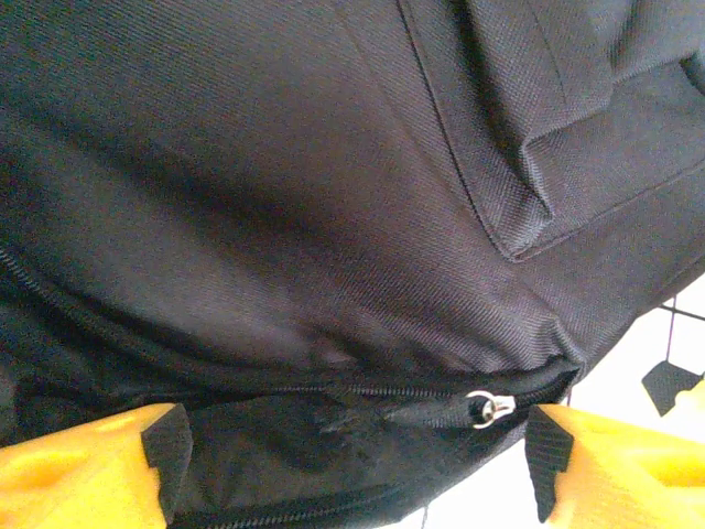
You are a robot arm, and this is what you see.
Q: Of the point at (535,60) and the point at (148,414), which lies nearer to the camera? Answer in a sentence.
A: The point at (148,414) is nearer.
Q: Estimate, in the real 3D scene, the distance from the point at (490,229) to the point at (535,60). Report lengths in centimeters. Tell me briefly.
A: About 6.3 centimetres, straight-line.
Q: Is the camera more than 9 centimetres away from the point at (586,462)? (yes/no)
A: No.
Q: Looking at this photo, what's the depth of the point at (490,229), in centimeters? Answer in a sentence.
A: It's about 15.8 centimetres away.
Q: I need to know which is nearer the camera, the point at (452,57) or the point at (452,499). Answer in a sentence.
A: The point at (452,57) is the nearer one.
Q: What's the depth to the point at (468,295), in centimeters? Answer in a sentence.
A: It's 15.1 centimetres away.
